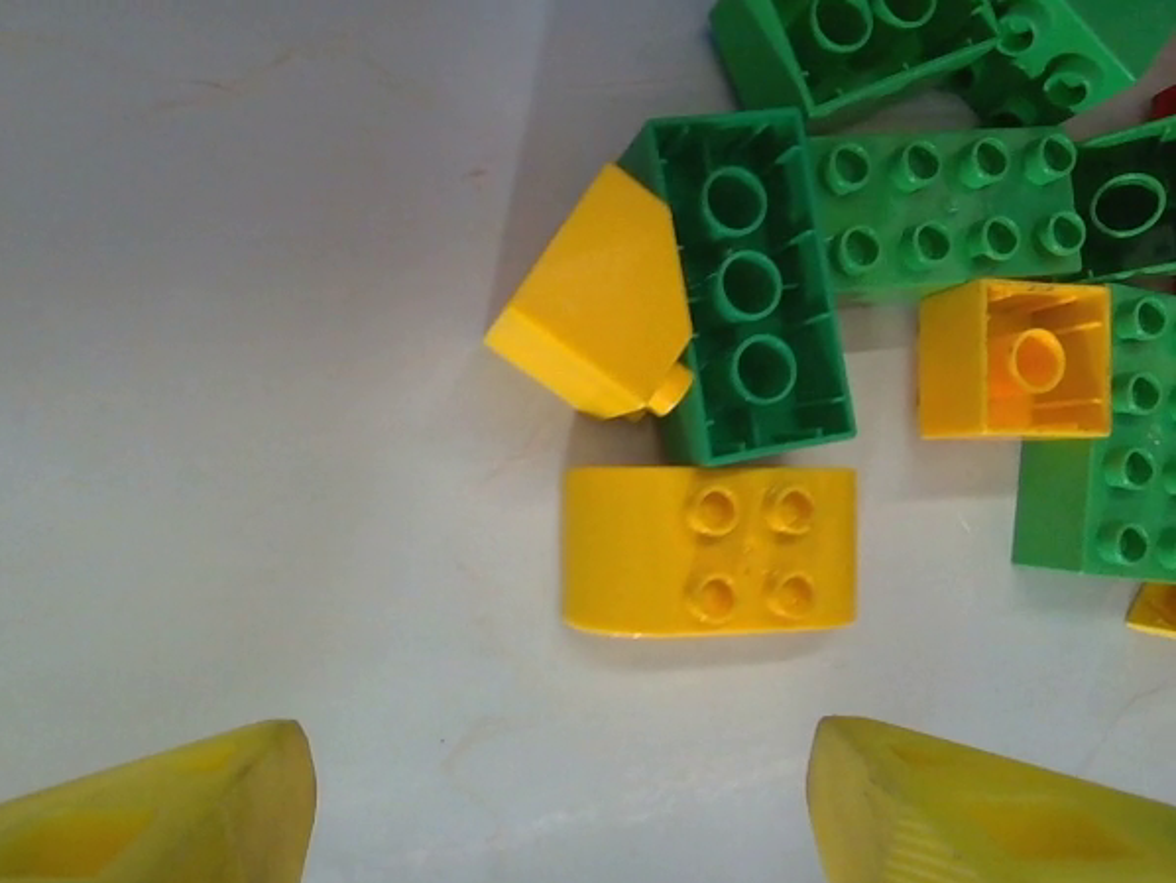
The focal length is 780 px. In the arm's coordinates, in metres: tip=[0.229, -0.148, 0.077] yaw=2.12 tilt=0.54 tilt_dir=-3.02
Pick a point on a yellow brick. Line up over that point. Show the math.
Yellow brick: at (596, 323)
Where the gripper would land: (485, 660)
Gap right in the picture: about 0.014 m
Gap up in the picture: about 0.061 m
Picture right, in the arm's axes = (cos(yaw), sin(yaw)) = (cos(2.12), sin(2.12)) = (-0.522, 0.853)
Picture up, in the arm's axes = (-sin(yaw), cos(yaw)) = (-0.853, -0.522)
Move = gap right * picture right + gap up * picture up = 0.014 * (-0.522, 0.853) + 0.061 * (-0.853, -0.522) = (-0.059, -0.020) m
New position = tip + move = (0.229, -0.148) + (-0.059, -0.020) = (0.170, -0.168) m
Distance to move = sqrt((-0.059)^2 + (-0.020)^2) = 0.062 m
Lined up before moving (within 0.02 m)? 0.062 >= 0.02, so no
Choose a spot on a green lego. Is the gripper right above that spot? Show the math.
Green lego: at (767, 394)
Where the gripper would land: (485, 660)
Gap right in the picture: about 0.051 m
Gap up in the picture: about 0.051 m
Picture right, in the arm's axes = (cos(yaw), sin(yaw)) = (cos(2.12), sin(2.12)) = (-0.522, 0.853)
Picture up, in the arm's axes = (-sin(yaw), cos(yaw)) = (-0.853, -0.522)
Move = gap right * picture right + gap up * picture up = 0.051 * (-0.522, 0.853) + 0.051 * (-0.853, -0.522) = (-0.070, 0.017) m
New position = tip + move = (0.229, -0.148) + (-0.070, 0.017) = (0.159, -0.131) m
Distance to move = sqrt((-0.070)^2 + 0.017^2) = 0.072 m
Lined up (within 0.02 m)? 0.072 >= 0.02, so no
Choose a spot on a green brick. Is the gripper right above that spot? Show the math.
Green brick: at (942, 207)
Where the gripper would land: (485, 660)
Gap right in the picture: about 0.090 m
Gap up in the picture: about 0.090 m
Picture right, in the arm's axes = (cos(yaw), sin(yaw)) = (cos(2.12), sin(2.12)) = (-0.522, 0.853)
Picture up, in the arm's axes = (-sin(yaw), cos(yaw)) = (-0.853, -0.522)
Move = gap right * picture right + gap up * picture up = 0.090 * (-0.522, 0.853) + 0.090 * (-0.853, -0.522) = (-0.124, 0.030) m
New position = tip + move = (0.229, -0.148) + (-0.124, 0.030) = (0.105, -0.118) m
Distance to move = sqrt((-0.124)^2 + 0.030^2) = 0.128 m
Lined up (within 0.02 m)? 0.128 >= 0.02, so no
